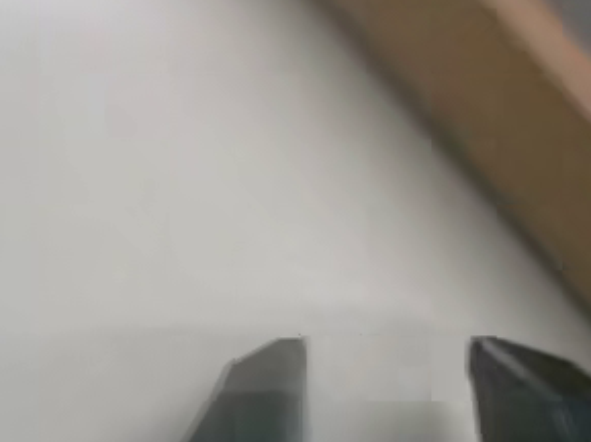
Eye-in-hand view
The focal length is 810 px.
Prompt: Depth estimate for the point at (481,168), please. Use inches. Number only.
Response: 4.9

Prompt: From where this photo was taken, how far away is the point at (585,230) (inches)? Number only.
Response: 4.5

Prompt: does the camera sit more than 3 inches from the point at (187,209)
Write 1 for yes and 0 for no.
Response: 1

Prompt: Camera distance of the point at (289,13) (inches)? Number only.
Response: 5.4

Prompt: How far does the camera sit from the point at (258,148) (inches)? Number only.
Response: 4.8

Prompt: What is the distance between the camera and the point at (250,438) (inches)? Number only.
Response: 2.8

